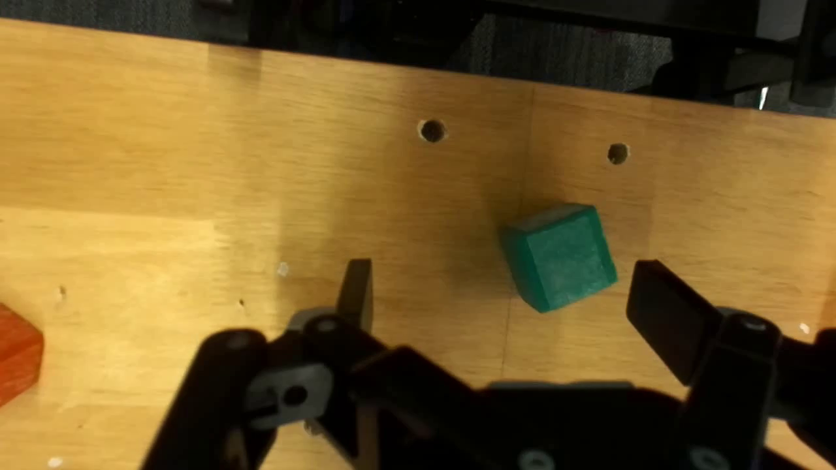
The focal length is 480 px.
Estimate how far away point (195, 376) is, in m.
0.10
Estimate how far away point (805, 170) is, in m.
0.22
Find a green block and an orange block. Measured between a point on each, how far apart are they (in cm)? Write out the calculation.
Green block: at (567, 264), depth ≈ 18.3 cm
Orange block: at (17, 356), depth ≈ 17.1 cm
Difference across the image ≈ 20.2 cm
Depth difference = 18.3 - 17.1 = 1.2 cm
Distance = sqrt(difference across the image^2 + depth difference^2) = sqrt(20.2^2 + 1.2^2) = 20.2 cm
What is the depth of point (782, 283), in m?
0.22
